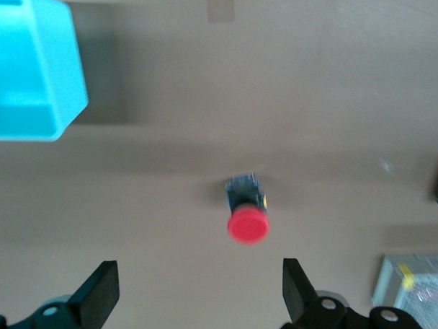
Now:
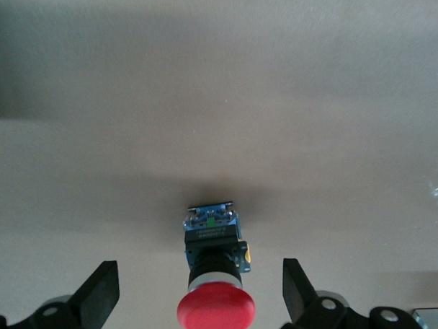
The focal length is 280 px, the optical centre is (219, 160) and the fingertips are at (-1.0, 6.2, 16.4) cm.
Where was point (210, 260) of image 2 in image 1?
[243, 200]
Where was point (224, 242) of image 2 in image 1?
[251, 193]
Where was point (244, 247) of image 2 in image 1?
[262, 197]
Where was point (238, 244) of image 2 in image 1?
[259, 194]
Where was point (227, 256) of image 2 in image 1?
[252, 199]
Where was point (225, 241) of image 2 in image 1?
[251, 192]
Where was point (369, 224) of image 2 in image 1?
[344, 189]
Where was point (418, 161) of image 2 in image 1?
[371, 146]
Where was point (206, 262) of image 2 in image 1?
[241, 201]
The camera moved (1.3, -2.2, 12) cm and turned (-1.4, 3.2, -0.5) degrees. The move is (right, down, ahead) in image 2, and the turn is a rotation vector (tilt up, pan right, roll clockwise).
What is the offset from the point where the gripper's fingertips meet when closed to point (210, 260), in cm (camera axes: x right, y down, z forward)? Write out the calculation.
Match in image 1: (243, 200)
Lens distortion: small
With the camera's turn undone = (243, 200) rotated by (1.4, -3.2, 0.5) degrees = (227, 193)
Parallax in y = 193 - 260 = -67 px
Pixels from centre = 193 - 160 = 33 px
Depth = (focal length * move down - pixels from centre * move ahead) / parallax = (280 * (-2.2) - 33 * 12) / (-67) = (-616 - 396) / (-67) = -1012 / (-67) = 15.1 cm
Right of the camera = (x - centre x) * depth / focal length = (210 - 219) * 15.1 / 280 = -0.5 cm
Down from the camera = (y - centre y) * depth / focal length = (260 - 160) * 15.1 / 280 = 5.4 cm
Offset = (right, down, depth) - fingertips = (-0.5, 5.4, 15.1) - (-1.0, 6.2, 16.4) = (0.5, -0.8, -1.3) cm
Would closing now pinch that exact spot? yes
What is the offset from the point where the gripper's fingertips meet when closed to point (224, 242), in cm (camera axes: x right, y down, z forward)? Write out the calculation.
Match in image 1: (251, 193)
Lens distortion: small
With the camera's turn undone = (251, 193) rotated by (1.4, -3.2, 0.5) degrees = (235, 186)
Parallax in y = 186 - 242 = -56 px
Pixels from centre = 186 - 160 = 26 px
Depth = (focal length * move down - pixels from centre * move ahead) / parallax = (280 * (-2.2) - 26 * 12) / (-56) = (-616 - 312) / (-56) = -928 / (-56) = 16.6 cm
Right of the camera = (x - centre x) * depth / focal length = (224 - 219) * 16.6 / 280 = 0.3 cm
Down from the camera = (y - centre y) * depth / focal length = (242 - 160) * 16.6 / 280 = 4.9 cm
Offset = (right, down, depth) - fingertips = (0.3, 4.9, 16.6) - (-1.0, 6.2, 16.4) = (1.3, -1.3, 0.2) cm
Would closing now pinch that exact spot? maybe
